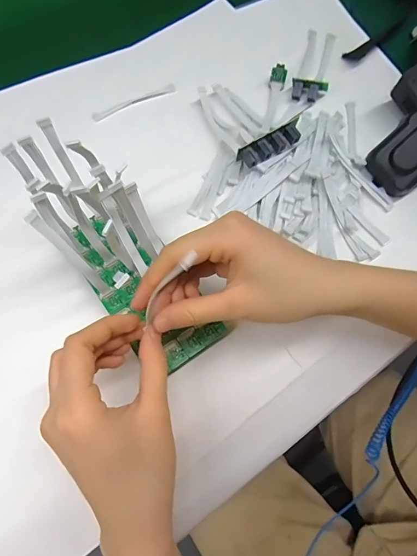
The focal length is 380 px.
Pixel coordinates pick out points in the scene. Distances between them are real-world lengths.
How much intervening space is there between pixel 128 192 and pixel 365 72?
0.320 metres

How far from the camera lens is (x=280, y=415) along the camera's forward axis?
0.307 metres

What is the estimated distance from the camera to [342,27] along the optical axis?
438 mm

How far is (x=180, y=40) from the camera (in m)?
0.426

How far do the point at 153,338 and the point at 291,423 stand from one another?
0.143 metres

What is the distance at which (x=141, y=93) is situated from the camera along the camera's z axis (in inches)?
15.75

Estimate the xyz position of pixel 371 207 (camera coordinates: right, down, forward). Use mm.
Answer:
(151, -66, 354)

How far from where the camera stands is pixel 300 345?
12.08 inches

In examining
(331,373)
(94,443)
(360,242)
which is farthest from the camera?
(360,242)

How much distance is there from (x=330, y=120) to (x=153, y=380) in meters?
0.311

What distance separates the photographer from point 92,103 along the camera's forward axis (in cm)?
39.6

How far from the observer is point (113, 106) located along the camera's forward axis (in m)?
0.392

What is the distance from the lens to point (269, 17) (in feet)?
1.452

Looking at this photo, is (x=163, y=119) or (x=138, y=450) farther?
(x=163, y=119)

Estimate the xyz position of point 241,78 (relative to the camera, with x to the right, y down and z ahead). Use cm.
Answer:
(3.5, -21.2, 40.4)

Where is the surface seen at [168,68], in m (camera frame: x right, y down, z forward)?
(-0.043, -0.228, 0.411)

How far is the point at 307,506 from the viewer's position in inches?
17.56

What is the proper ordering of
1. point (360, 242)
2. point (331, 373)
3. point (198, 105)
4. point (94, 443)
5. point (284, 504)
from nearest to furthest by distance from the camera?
point (94, 443)
point (331, 373)
point (360, 242)
point (198, 105)
point (284, 504)

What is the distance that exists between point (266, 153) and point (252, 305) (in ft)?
0.576

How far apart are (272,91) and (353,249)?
0.192 metres

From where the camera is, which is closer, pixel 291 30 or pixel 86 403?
pixel 86 403

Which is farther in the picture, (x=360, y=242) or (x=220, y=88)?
(x=220, y=88)

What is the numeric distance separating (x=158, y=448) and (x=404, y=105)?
1.257ft
